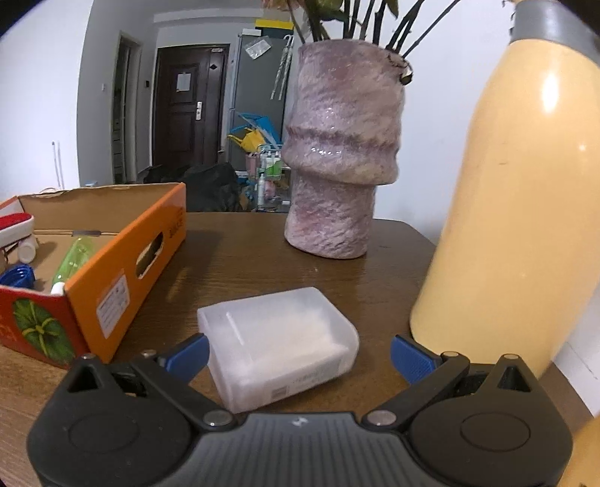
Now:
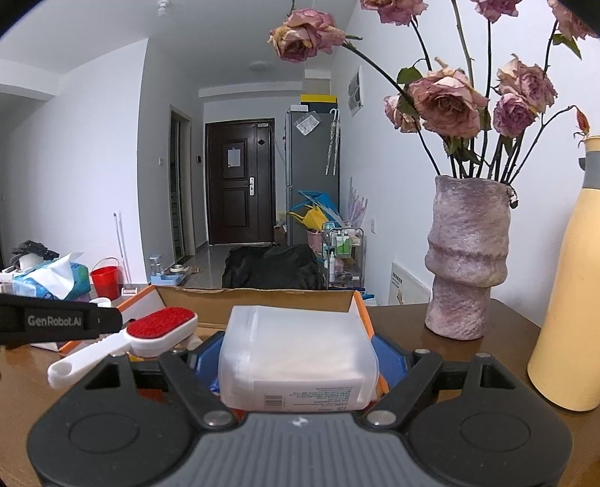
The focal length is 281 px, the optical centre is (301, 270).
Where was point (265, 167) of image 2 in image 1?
[214, 92]
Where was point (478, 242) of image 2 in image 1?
[337, 118]
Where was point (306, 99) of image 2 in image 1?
[261, 24]
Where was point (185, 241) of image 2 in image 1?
[127, 168]
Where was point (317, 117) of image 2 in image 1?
[269, 42]
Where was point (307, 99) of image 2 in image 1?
[262, 24]
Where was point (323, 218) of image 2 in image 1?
[261, 141]
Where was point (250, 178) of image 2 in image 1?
[198, 102]
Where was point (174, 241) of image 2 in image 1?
[114, 167]
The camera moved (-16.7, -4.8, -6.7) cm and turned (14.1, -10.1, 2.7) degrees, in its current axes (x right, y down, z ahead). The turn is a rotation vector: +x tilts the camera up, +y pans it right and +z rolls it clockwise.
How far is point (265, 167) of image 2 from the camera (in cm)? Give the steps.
Same point in image 1: (214, 92)
Lens distortion: too large to triangulate
Depth by eye ≈ 445.9 cm
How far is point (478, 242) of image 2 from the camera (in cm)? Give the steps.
Same point in image 1: (337, 118)
Lens distortion: too large to triangulate
Depth by eye ≈ 32.4 cm
